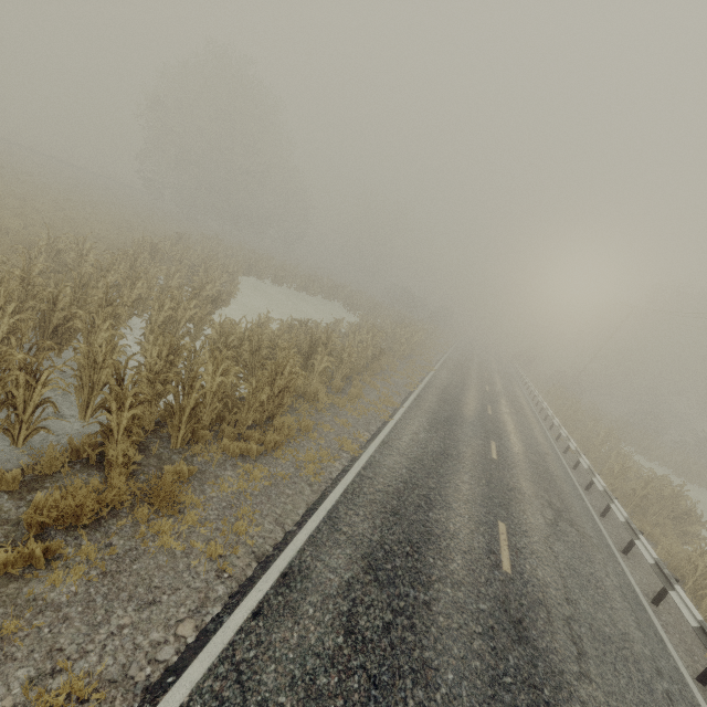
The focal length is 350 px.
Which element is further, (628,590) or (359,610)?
(628,590)

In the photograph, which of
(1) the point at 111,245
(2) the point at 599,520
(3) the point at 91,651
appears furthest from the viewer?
(1) the point at 111,245

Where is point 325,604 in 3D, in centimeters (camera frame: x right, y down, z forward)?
(-39, 345, 486)

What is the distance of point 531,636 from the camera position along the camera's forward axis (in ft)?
18.9

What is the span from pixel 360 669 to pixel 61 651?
3187mm

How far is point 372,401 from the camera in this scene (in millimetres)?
13477

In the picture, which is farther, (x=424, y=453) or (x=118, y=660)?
(x=424, y=453)

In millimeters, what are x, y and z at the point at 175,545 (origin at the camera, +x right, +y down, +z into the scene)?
(-2494, 2679, 4941)

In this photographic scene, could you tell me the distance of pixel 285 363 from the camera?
8406 mm

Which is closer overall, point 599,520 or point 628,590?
point 628,590

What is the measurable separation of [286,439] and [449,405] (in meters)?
9.84

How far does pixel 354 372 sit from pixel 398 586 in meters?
9.75

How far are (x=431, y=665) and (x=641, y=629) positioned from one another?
5.81 m

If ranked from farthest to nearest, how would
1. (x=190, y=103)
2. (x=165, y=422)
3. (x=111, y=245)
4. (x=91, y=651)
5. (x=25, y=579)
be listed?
(x=190, y=103) → (x=111, y=245) → (x=165, y=422) → (x=25, y=579) → (x=91, y=651)

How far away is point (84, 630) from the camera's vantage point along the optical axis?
371 cm

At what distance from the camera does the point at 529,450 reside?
15273 millimetres

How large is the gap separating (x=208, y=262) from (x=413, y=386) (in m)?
12.8

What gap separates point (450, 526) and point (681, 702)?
14.3 ft

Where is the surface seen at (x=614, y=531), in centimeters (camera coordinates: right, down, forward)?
(867, 592, 1173)

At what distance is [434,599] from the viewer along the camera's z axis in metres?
5.66

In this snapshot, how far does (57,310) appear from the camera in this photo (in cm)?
755
